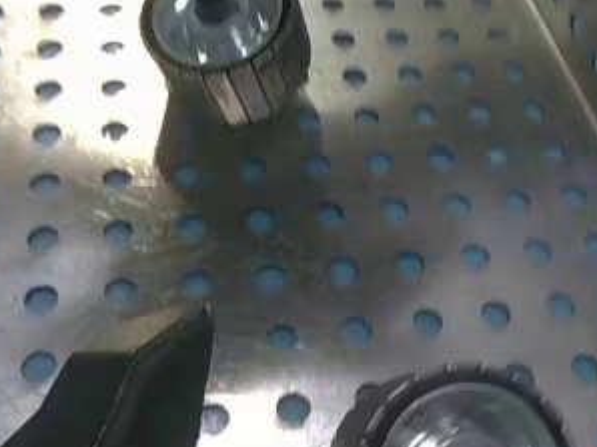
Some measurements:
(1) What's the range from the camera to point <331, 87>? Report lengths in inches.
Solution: 8.2 in
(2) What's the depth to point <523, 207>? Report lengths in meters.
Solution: 0.184 m
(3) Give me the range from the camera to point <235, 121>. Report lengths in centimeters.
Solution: 19.6 cm
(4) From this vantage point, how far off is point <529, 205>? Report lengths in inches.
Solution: 7.2 in
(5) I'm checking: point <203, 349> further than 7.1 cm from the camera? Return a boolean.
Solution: true
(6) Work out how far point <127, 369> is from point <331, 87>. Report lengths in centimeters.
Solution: 14.2 cm
